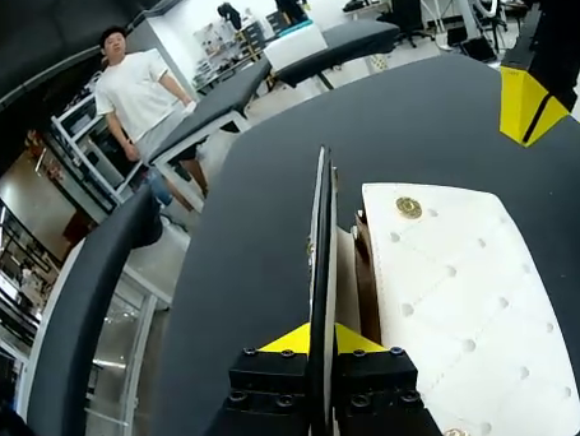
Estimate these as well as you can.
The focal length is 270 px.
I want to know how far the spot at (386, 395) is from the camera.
66 millimeters

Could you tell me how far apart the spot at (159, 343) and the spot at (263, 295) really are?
1610 millimeters

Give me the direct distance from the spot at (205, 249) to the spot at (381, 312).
386 millimeters

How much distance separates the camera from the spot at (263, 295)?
319 millimeters

